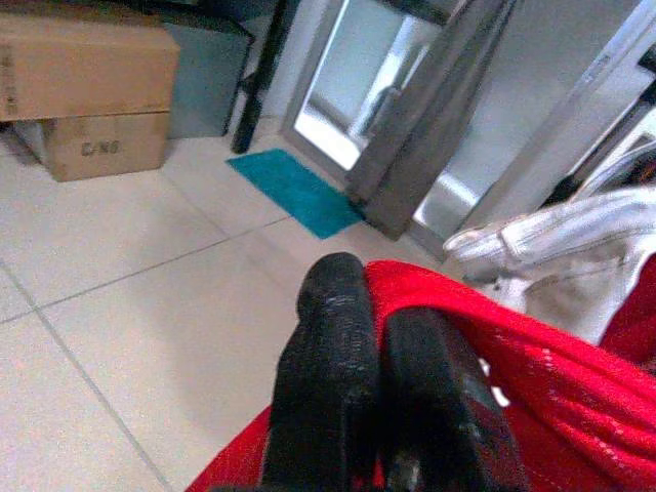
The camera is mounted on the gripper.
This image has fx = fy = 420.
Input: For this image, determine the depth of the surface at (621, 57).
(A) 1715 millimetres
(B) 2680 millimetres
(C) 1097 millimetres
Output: (C) 1097 millimetres
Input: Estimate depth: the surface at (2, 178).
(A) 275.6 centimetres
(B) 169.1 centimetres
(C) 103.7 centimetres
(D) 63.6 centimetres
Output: (C) 103.7 centimetres
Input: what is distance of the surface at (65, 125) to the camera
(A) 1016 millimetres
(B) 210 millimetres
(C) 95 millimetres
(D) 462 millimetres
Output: (A) 1016 millimetres
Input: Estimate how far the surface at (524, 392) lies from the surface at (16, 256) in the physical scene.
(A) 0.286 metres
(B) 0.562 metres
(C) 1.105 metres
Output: (C) 1.105 metres
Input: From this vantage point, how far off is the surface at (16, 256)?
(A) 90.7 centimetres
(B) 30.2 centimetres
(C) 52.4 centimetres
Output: (A) 90.7 centimetres
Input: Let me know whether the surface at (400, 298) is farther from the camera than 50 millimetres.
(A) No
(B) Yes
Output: (B) Yes
